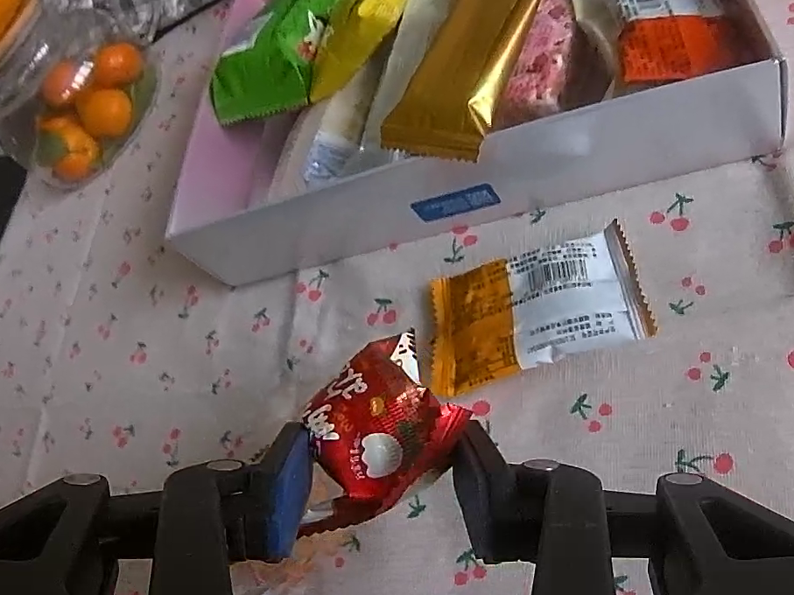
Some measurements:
### To slide the red snack pack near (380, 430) horizontally in the image until it touches the orange-and-white packet near (536, 308), which way does the red snack pack move, left or right?
right

### In the camera image, which one lacks the other on its right side: the red snack pack or the orange-and-white packet near (536, 308)?
the orange-and-white packet

### Sliding a ruler held flat across the picture from its top edge downward, which of the red snack pack or the orange-and-white packet near (536, 308) does the ruler reach first?
the orange-and-white packet

### Towing the red snack pack and the orange-and-white packet near (536, 308) away from the lens together, is the orange-and-white packet near (536, 308) the trailing one?
no

